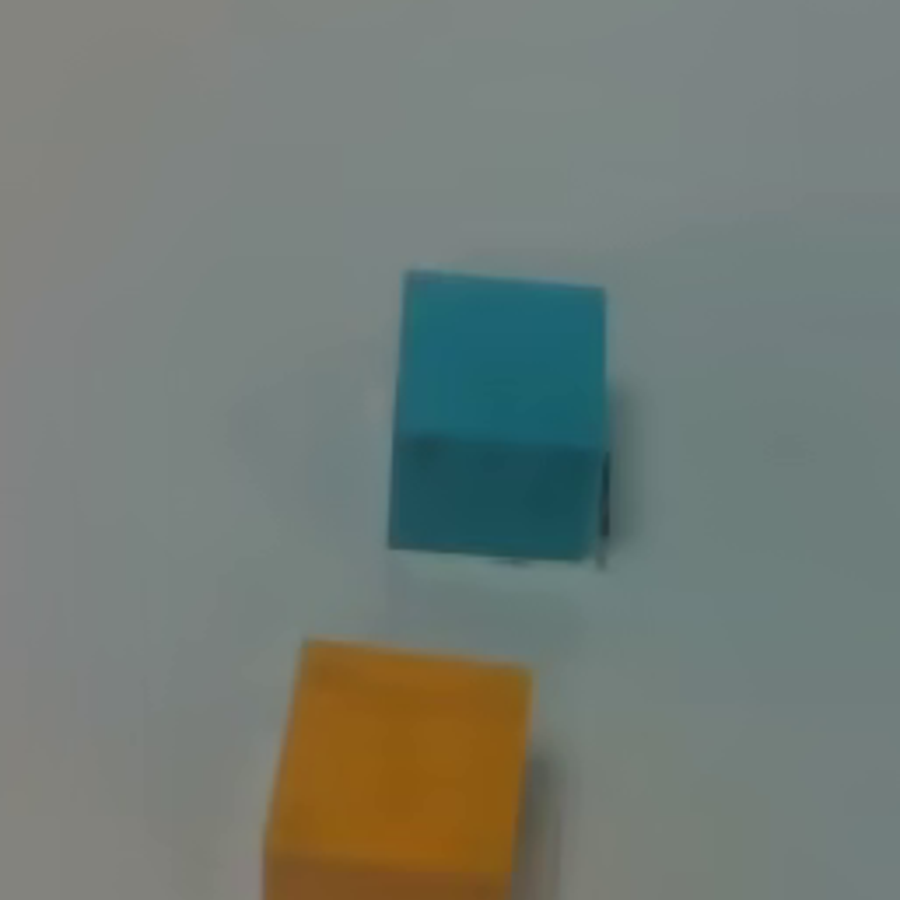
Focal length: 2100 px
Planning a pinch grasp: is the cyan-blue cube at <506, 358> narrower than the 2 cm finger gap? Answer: no
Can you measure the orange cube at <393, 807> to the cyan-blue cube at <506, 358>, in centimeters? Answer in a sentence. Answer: The direct distance between the orange cube at <393, 807> and the cyan-blue cube at <506, 358> works out to 9.7 cm.
